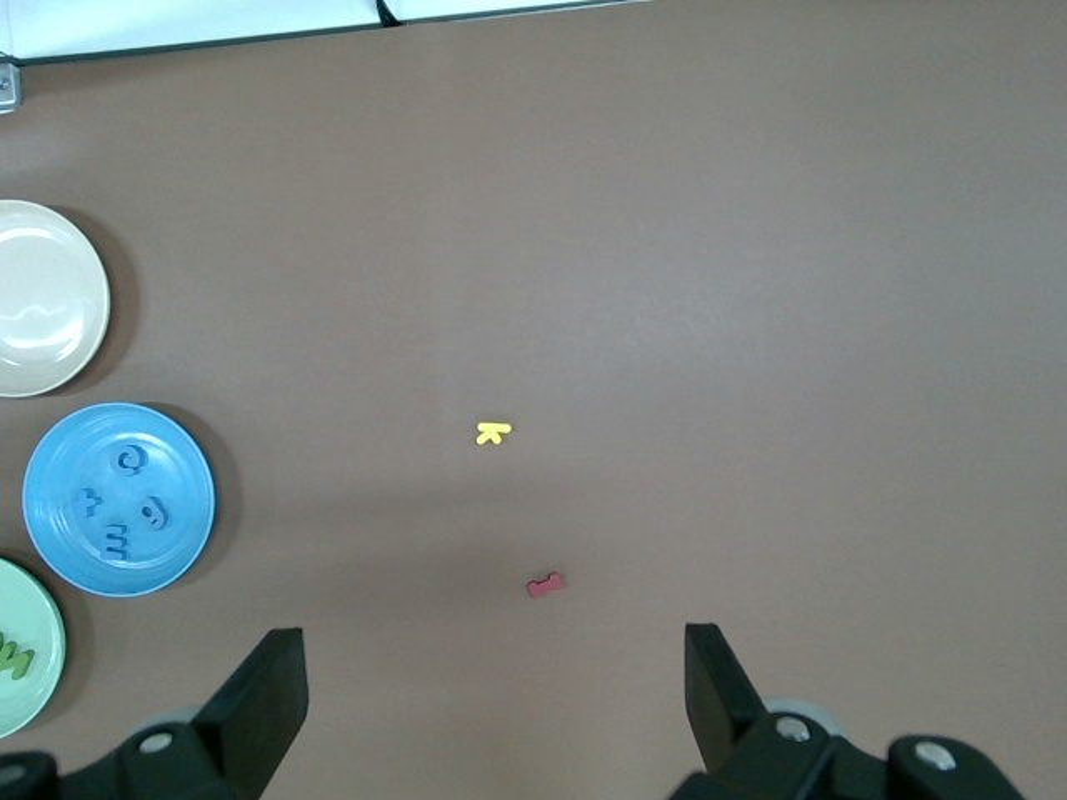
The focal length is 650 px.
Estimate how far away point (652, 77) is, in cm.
64.0
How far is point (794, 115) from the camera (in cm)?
63.6
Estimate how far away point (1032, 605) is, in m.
0.643
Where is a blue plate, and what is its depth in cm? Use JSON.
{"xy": [60, 560], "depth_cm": 65.8}
